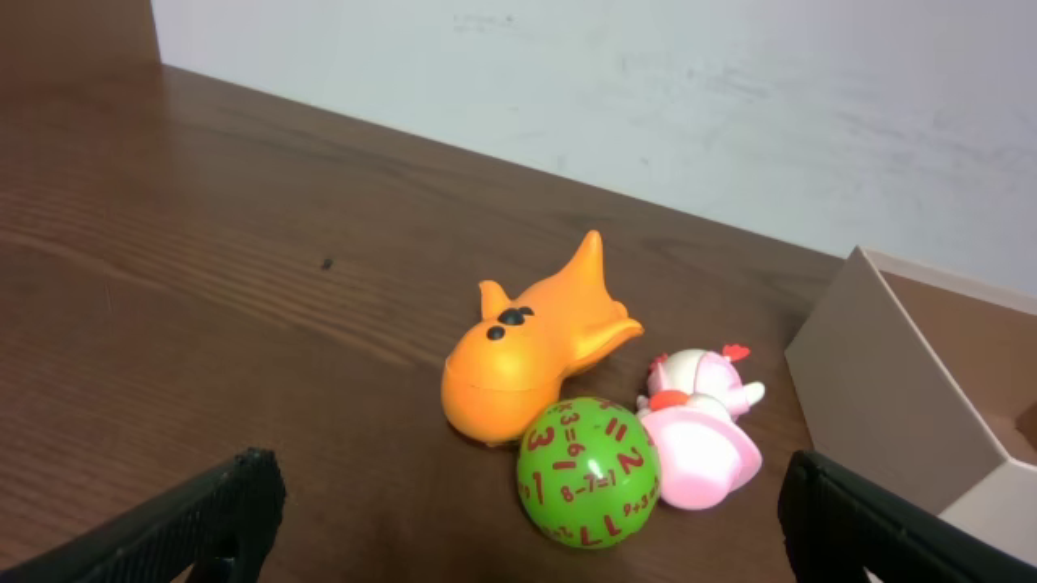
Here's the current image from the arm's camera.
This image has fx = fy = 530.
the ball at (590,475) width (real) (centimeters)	6.1
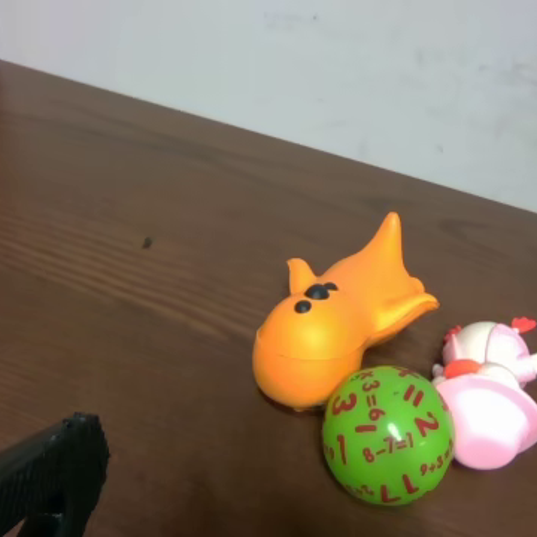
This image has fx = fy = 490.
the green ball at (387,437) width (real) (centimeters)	6.1
